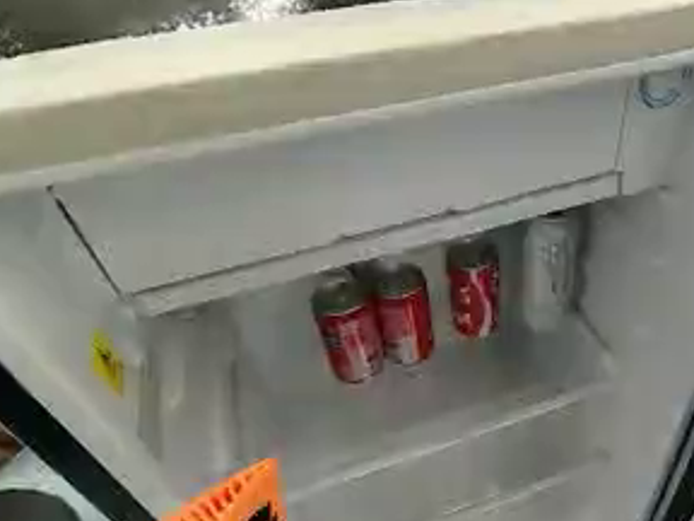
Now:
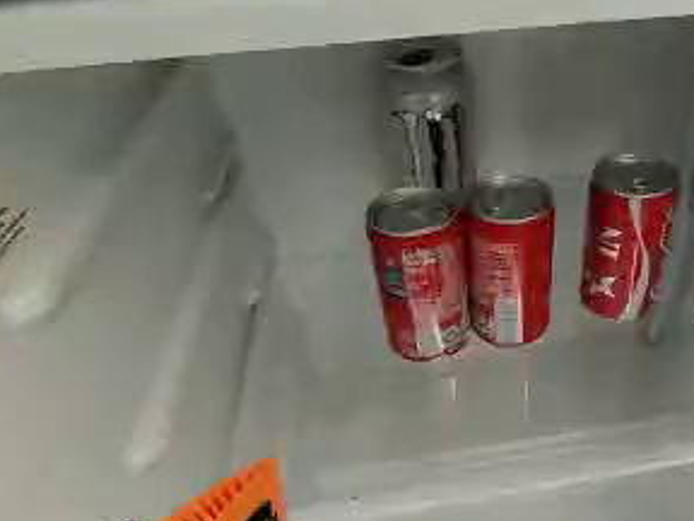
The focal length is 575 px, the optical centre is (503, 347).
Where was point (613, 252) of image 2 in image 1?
[467, 299]
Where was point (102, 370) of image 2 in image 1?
[199, 425]
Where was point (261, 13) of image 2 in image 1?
[283, 270]
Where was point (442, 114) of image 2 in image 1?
hidden
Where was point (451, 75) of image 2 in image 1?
hidden
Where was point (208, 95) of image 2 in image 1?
hidden
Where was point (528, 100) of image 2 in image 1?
hidden
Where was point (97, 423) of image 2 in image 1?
[205, 452]
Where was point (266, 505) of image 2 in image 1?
on the gripper
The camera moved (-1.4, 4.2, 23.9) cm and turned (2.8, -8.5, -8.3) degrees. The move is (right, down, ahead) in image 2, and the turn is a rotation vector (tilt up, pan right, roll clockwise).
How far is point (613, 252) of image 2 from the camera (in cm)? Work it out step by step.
In image 1: (467, 299)
Lens distortion: small
Without the rotation = (467, 299) rotated by (-2.8, 8.5, 8.3) degrees = (557, 329)
Parallax in y = 329 - 252 = 77 px
Pixels from centre = 329 - 347 = -18 px
Depth = (focal length * move down - pixels from centre * move ahead) / parallax = (575 * 4.2 - (-18) * 23.9) / 77 = (2415 - (-430.2)) / 77 = 2845.2 / 77 = 37.0 cm
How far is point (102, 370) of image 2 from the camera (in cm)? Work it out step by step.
In image 1: (199, 425)
Lens distortion: small
Without the rotation = (199, 425) rotated by (-2.8, 8.5, 8.3) degrees = (290, 412)
Parallax in x = 290 - 102 = 188 px
Pixels from centre = 290 - 503 = -213 px
Depth = (focal length * move right - pixels from centre * move ahead) / parallax = (575 * (-1.4) - (-213) * 23.9) / 188 = (-805 - (-5090.7)) / 188 = 4285.7 / 188 = 22.8 cm
